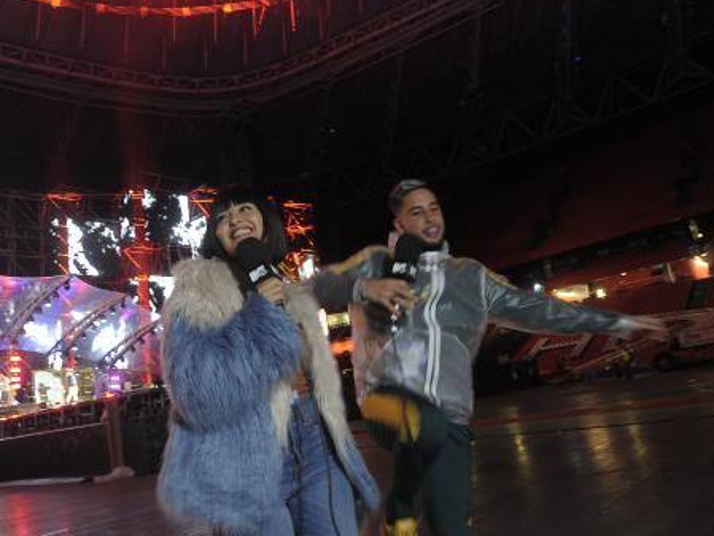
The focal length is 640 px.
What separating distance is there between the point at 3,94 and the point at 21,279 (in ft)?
30.1

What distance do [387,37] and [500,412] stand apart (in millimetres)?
14802

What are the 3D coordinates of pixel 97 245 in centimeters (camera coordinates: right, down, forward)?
(-1061, -91, 2548)

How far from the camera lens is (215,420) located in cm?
160

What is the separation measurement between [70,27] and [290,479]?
1097 inches

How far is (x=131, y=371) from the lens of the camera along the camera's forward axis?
21.5 meters

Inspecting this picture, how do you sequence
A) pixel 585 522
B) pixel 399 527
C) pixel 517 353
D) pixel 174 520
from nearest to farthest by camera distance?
pixel 174 520 → pixel 399 527 → pixel 585 522 → pixel 517 353

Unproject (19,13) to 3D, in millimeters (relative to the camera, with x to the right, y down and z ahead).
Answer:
(-13151, -9909, 23902)

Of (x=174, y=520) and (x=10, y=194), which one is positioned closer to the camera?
(x=174, y=520)

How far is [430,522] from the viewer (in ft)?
7.20

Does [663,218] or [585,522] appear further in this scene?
[663,218]

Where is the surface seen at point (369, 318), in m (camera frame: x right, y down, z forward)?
(0.04, 0.19, 2.42)

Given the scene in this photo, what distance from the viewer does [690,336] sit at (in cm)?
1714

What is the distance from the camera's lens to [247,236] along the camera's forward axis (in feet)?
5.98

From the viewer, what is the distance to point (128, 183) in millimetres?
26875

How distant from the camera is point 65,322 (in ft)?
62.6

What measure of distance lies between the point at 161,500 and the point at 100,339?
19552 millimetres

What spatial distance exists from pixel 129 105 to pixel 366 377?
24546mm

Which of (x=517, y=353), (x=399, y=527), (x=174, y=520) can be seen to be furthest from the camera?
(x=517, y=353)

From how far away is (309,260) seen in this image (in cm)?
2873

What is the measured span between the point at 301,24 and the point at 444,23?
6976mm

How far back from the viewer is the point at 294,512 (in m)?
1.72

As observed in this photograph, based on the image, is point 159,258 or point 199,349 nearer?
point 199,349
